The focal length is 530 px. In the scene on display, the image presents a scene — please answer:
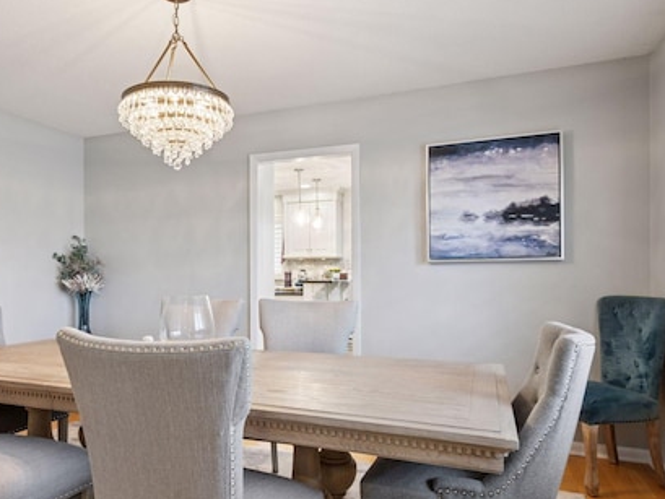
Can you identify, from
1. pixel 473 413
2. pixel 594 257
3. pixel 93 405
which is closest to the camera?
pixel 93 405

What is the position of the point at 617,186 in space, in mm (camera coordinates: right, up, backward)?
(1687, 369, -3490)

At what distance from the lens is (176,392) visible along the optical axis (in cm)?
107

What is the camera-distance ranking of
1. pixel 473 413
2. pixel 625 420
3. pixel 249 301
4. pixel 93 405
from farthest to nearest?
pixel 249 301
pixel 625 420
pixel 473 413
pixel 93 405

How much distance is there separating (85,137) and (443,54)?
3219 mm

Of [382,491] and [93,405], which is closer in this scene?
[93,405]

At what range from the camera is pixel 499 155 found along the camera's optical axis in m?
3.67

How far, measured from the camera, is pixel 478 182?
3.70 m

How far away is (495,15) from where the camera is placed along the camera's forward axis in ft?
9.36

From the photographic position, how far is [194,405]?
1.07 meters

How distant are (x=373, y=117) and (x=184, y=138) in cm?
192

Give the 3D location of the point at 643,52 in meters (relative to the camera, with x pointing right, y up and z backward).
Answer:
(1.78, 1.13, -3.44)

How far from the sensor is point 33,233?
4.11 meters

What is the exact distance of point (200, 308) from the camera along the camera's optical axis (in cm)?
175

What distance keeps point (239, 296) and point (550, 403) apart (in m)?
3.04

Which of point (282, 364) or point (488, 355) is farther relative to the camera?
point (488, 355)

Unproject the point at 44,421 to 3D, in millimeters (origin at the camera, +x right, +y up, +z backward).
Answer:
(-1227, -736, -2088)

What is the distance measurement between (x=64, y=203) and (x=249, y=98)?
198cm

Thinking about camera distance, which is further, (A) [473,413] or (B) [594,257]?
(B) [594,257]

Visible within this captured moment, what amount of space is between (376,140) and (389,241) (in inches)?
28.8

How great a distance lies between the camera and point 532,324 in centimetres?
361

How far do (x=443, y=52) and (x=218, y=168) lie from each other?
1942 mm

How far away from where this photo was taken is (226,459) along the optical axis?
3.63 ft
